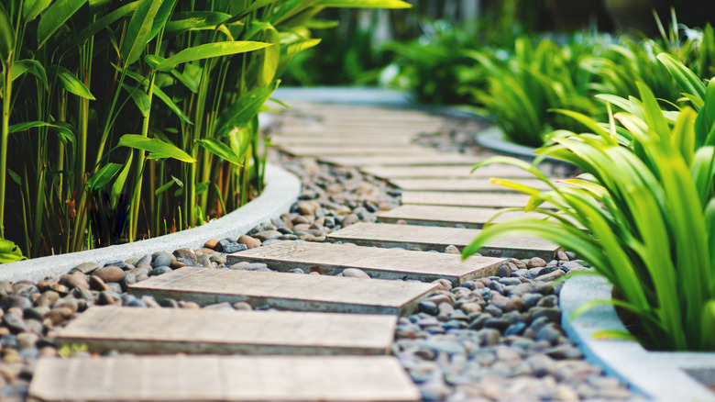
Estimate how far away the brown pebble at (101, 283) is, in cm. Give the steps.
Opposite edges: (90, 275), (105, 291)
Real size ~ 4.6 cm
Apparent size = sqrt((105 - 90)**2 + (291 - 275)**2) = 22 px
Focal length ~ 1620 px
Distance from the camera = focal length * real size / apparent size = 1620 * 4.6 / 22 = 338.7 cm
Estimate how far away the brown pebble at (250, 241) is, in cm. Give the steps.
Opposite edges: (238, 238), (260, 246)
Real size ~ 5.4 cm
Apparent size = sqrt((260 - 238)**2 + (246 - 238)**2) = 23 px
Distance from the camera = focal length * real size / apparent size = 1620 * 5.4 / 23 = 380.3 cm
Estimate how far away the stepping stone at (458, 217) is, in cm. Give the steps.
Opposite edges: (393, 209), (540, 218)
Real size ~ 37.6 cm
Apparent size = sqrt((540 - 393)**2 + (218 - 209)**2) = 147 px
Distance from the camera = focal length * real size / apparent size = 1620 * 37.6 / 147 = 414.4 cm
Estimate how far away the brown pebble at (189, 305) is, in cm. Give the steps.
Opposite edges: (178, 304), (200, 306)
Real size ~ 4.4 cm
Apparent size = sqrt((200 - 178)**2 + (306 - 304)**2) = 22 px
Distance from the camera = focal length * real size / apparent size = 1620 * 4.4 / 22 = 324.0 cm
